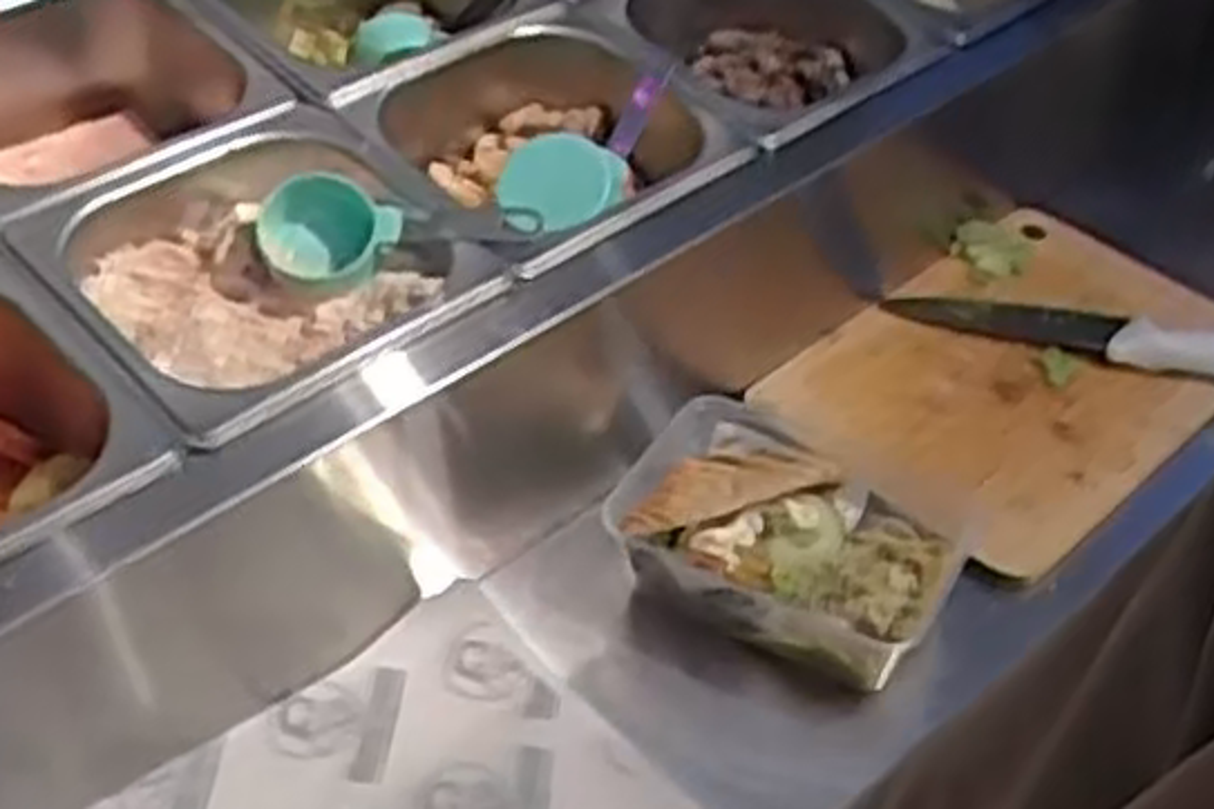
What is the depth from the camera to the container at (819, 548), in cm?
78.5
